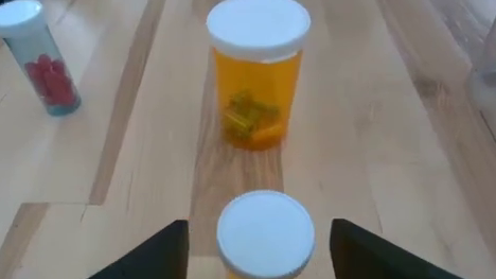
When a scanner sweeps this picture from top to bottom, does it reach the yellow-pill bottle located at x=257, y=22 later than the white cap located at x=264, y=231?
no
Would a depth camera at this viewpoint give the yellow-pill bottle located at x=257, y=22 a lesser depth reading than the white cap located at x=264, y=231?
no
